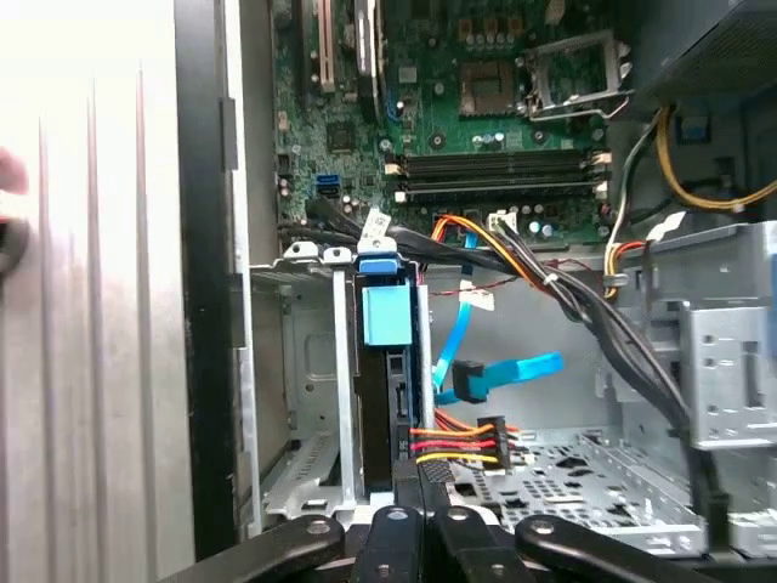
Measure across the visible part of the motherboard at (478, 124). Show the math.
True size ≈ 24.3 cm
Edges: (276, 124), (606, 124)
Apparent size = 606 - 276 = 330 px
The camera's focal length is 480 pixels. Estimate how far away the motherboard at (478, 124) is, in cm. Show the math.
Depth = focal length · true size / apparent size = 480 · 24.3 / 330 = 35.3 cm
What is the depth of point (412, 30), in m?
0.359
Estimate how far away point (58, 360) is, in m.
0.380
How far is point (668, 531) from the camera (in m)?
0.198
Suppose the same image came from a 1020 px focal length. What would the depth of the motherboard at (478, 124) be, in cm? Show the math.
Depth = focal length · true size / apparent size = 1020 · 24.3 / 330 = 75.1 cm
